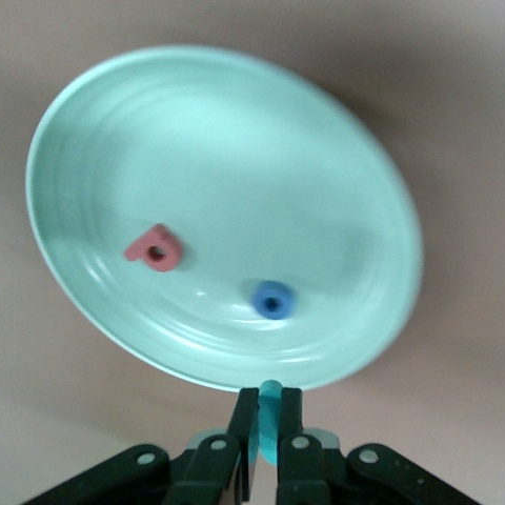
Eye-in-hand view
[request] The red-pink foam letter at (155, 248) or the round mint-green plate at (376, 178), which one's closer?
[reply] the round mint-green plate
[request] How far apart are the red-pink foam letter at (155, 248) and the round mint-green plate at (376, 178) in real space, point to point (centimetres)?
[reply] 13.1 centimetres
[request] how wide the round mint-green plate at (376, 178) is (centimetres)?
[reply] 19.3 centimetres
